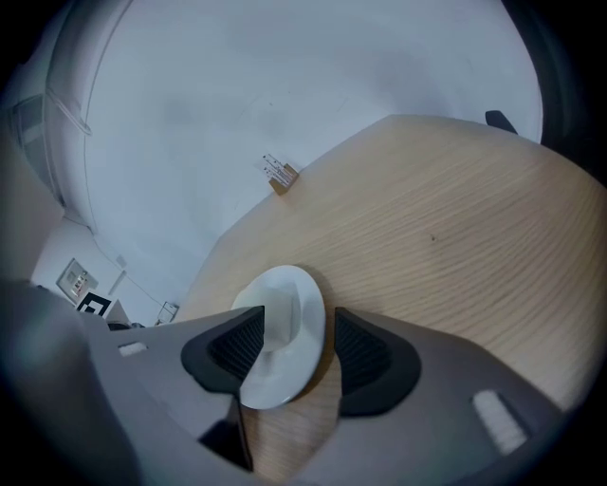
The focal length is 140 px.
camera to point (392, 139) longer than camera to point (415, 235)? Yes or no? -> yes
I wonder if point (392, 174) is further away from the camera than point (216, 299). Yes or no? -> no
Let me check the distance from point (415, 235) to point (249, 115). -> 548 millimeters
